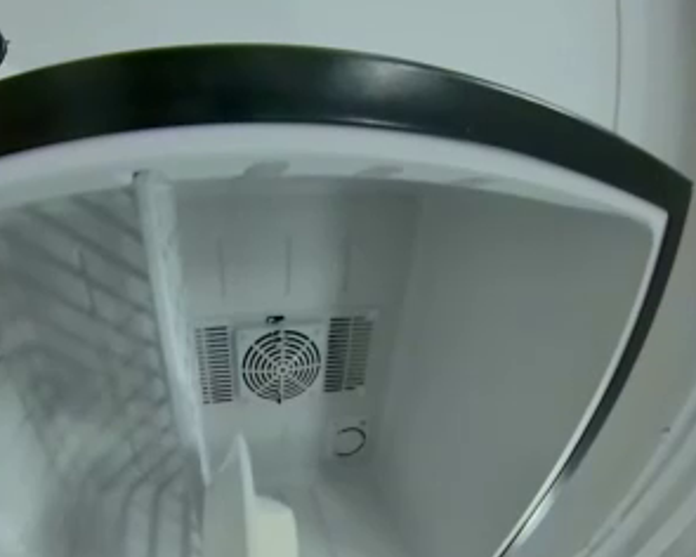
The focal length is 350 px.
Input: Could you work out the distance between point (435, 90) and point (53, 390) (millimetres)? Just the number.
Output: 370
Input: How far back from the lens is point (53, 256) (millimetres)? Just the number.
Output: 241
Input: Find the depth of point (185, 265). Report lengths in millimetres. Just the number.
Output: 288
Input: Find the distance between point (211, 90) and point (60, 274). Report lengths in millimetres. Just the number.
Output: 257
Input: Tell me how far into the scene point (404, 532) sits, measured from the camera. Report lengths in millimetres. Just the number.
Output: 340
Input: what is distance of point (60, 274) to the camera
Report lengths in millimetres. Just the number.
Output: 246
Input: Could you estimate how far point (53, 390) is from the camera (millimetres)? Just the number.
Output: 256
